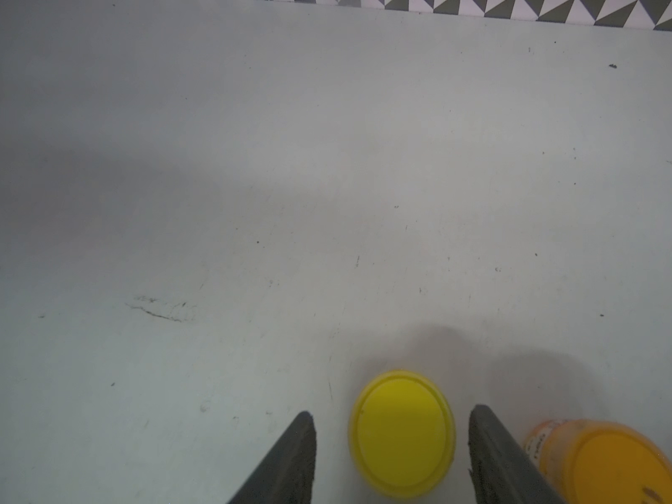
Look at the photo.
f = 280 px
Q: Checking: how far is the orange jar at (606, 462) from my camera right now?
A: It's about 0.087 m away.
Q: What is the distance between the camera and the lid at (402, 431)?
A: The depth is 0.093 m.
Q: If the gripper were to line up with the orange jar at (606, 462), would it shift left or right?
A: Right, no doubt.
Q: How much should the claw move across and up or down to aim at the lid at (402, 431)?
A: You'd go 0.005 m to the right and 0.001 m down.
